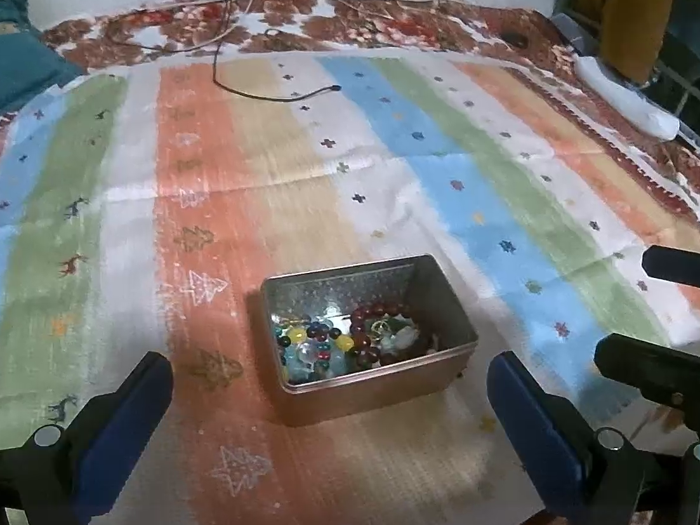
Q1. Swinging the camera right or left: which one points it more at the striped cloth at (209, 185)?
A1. Left

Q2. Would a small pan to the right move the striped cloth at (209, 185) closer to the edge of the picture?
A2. Yes

